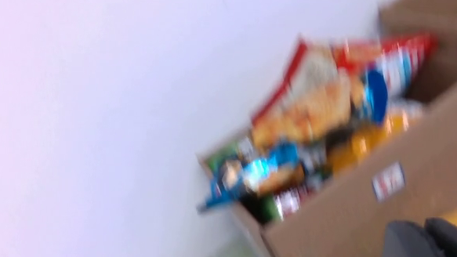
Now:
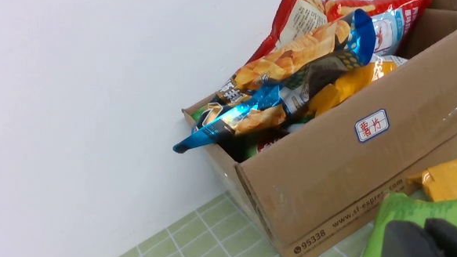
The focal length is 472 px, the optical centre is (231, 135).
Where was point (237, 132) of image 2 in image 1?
[258, 195]
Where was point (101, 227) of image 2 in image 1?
out of view
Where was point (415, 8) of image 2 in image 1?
[422, 51]
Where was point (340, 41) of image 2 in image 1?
[355, 104]
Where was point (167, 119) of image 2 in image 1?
[181, 171]
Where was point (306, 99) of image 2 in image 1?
[324, 157]
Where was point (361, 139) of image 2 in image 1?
[382, 195]
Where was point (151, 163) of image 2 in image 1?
[167, 215]
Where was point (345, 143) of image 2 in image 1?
[366, 201]
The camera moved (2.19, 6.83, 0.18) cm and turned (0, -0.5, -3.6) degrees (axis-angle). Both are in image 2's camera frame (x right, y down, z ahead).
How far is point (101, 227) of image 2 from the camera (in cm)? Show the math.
Same point in image 1: out of view, so can't triangulate
Depth by eye ≈ 68.2 cm
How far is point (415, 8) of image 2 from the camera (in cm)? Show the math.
Same point in image 1: (422, 51)
Lens distortion: small
Corrected for the turn = (422, 51) rotated by (0, 0.5, 3.6) degrees = (432, 63)
Disparity in y = 63 - 8 = 55 px
Pixels from centre = 63 - 135 = -72 px
Depth = (focal length * move down - pixels from centre * move ahead) / disparity = (472 * 6.83 - (-72) * 0.18) / 55 = (3223.76 - (-12.96)) / 55 = 3236.72 / 55 = 58.8 cm
